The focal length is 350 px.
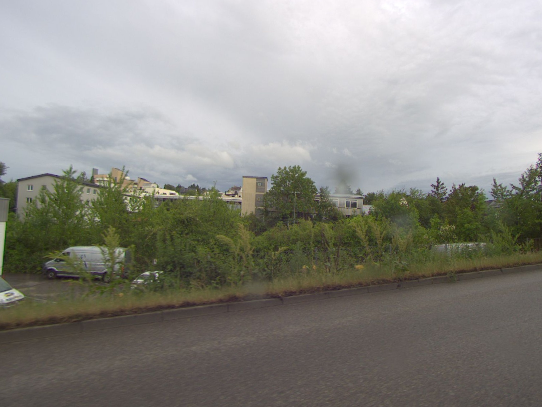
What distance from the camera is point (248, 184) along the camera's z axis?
7444 centimetres

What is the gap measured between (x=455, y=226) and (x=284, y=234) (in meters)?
13.7

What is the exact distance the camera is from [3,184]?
73.5 meters

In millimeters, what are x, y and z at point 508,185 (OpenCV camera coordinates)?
(17894, -1318, 26918)

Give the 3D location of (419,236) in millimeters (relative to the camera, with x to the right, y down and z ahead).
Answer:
(12273, 2609, 29480)

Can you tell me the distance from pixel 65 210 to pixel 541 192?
130ft

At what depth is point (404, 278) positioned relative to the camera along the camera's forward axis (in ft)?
25.0

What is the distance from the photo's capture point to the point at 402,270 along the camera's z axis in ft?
26.2

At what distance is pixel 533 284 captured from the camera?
7.69 m

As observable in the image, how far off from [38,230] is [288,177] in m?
46.6

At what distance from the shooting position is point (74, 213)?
31.0 meters

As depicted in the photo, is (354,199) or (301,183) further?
(354,199)

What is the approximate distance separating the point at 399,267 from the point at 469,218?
24.5m

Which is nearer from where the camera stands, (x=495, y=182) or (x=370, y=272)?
(x=370, y=272)

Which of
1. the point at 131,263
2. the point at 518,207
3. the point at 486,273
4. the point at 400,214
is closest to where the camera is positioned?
the point at 131,263

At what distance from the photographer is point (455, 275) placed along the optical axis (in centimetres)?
844

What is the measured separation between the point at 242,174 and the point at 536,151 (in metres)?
53.7

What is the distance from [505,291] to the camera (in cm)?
697

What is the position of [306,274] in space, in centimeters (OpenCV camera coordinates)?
(85, 166, 863)

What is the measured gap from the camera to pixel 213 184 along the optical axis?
31223 mm

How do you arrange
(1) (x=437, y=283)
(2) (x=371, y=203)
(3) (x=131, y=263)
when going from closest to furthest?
(3) (x=131, y=263) < (1) (x=437, y=283) < (2) (x=371, y=203)

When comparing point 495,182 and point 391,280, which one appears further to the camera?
point 495,182

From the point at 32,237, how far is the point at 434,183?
68969 millimetres
